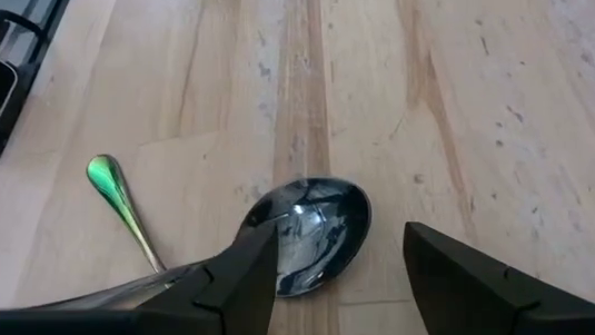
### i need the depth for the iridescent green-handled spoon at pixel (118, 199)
159 mm.

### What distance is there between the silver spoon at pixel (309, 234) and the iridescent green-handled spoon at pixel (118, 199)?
92 mm.

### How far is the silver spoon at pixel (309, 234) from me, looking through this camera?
119 mm.

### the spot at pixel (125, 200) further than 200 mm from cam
No.

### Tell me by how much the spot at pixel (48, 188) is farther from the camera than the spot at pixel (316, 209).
56 mm.

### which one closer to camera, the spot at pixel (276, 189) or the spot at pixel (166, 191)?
The spot at pixel (276, 189).

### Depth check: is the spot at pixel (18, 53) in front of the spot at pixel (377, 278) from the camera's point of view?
No.

